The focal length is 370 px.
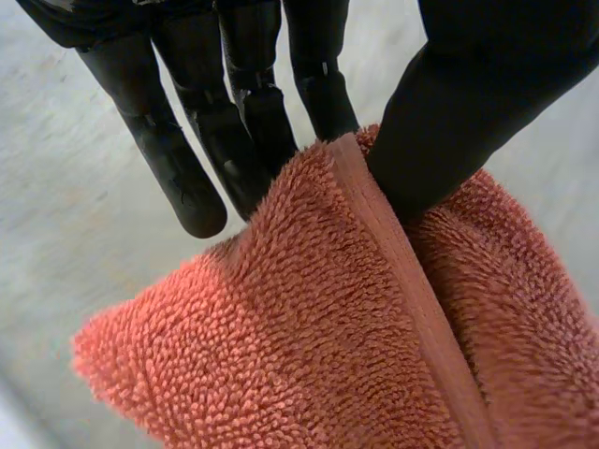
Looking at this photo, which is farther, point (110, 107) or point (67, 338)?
point (110, 107)

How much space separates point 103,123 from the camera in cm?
65.7

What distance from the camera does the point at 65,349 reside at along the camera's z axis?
551mm

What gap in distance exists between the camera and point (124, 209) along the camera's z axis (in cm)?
60.9

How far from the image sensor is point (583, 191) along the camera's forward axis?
0.588 meters

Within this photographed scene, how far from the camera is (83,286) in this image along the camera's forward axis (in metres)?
0.575

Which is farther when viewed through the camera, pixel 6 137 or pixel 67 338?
pixel 6 137

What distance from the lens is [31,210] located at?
24.20 inches

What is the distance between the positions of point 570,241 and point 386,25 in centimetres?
49.6

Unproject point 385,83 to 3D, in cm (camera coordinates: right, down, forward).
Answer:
(15.2, -25.9, 65.6)

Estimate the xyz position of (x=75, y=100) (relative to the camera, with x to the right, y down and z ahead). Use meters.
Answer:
(-0.416, -0.235, 0.673)

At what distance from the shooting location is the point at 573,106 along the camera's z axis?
630 mm

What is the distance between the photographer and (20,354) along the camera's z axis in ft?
1.809

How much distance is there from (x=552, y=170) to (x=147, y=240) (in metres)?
0.672

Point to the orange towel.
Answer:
(280,354)

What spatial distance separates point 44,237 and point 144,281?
0.631 ft

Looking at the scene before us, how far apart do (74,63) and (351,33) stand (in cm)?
53.2
